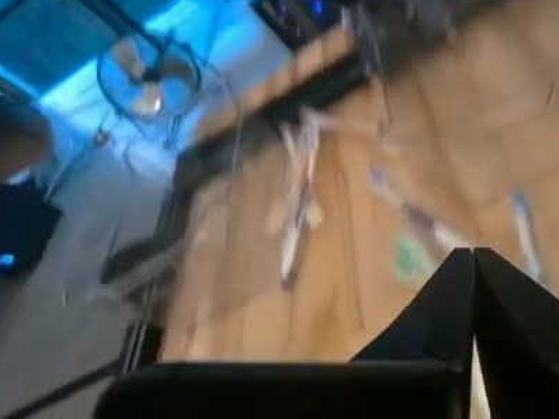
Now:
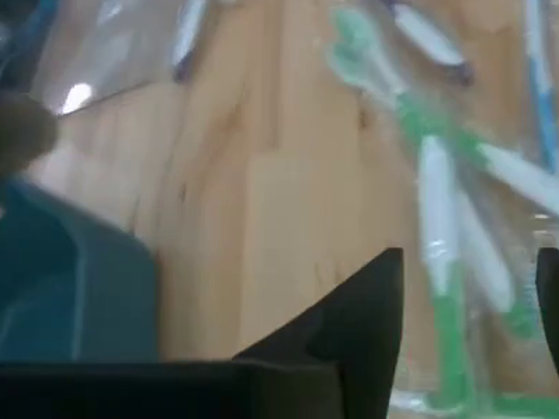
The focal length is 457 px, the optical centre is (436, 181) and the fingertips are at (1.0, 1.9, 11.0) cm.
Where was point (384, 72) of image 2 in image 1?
[428, 270]
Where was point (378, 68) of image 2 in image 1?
[424, 268]
